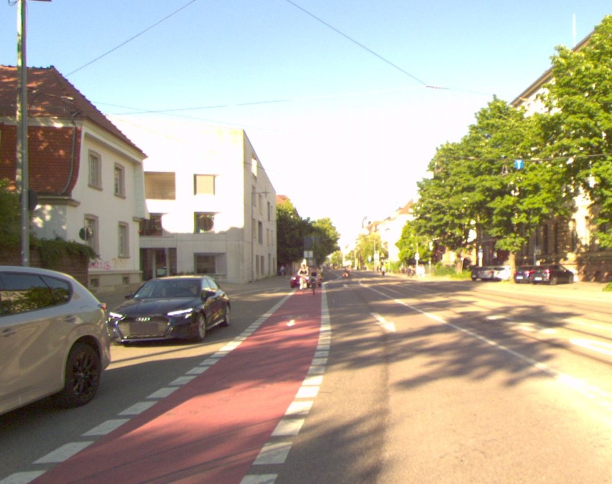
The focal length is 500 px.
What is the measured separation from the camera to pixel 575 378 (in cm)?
644

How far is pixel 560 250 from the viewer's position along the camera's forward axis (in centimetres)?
4136

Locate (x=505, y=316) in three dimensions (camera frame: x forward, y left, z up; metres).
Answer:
(14.73, -6.29, -2.30)

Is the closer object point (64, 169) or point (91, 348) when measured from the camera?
point (91, 348)

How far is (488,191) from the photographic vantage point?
37.6 meters

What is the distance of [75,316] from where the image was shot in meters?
6.87

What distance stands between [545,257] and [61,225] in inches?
1530

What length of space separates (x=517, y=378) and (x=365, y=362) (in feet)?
9.15

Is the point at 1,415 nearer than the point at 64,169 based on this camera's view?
Yes

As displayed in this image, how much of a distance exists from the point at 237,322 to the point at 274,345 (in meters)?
5.05

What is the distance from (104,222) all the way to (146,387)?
2157cm

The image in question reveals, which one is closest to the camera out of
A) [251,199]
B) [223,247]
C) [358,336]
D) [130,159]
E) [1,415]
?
[1,415]

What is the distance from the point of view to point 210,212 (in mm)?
47359

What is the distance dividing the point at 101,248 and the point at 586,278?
110ft

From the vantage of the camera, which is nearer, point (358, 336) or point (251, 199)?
point (358, 336)

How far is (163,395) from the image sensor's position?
7.44 metres

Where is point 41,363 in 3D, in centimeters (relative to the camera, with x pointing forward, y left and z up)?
(595, 264, -130)

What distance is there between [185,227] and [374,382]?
136 feet

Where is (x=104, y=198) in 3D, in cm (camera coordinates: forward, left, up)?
(2819, 944, 204)

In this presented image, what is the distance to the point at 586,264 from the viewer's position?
36747 mm

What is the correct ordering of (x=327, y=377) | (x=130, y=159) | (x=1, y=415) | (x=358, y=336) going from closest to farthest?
1. (x=1, y=415)
2. (x=327, y=377)
3. (x=358, y=336)
4. (x=130, y=159)

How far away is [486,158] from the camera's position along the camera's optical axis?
36853 mm

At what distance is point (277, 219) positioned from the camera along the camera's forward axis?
74.5 metres
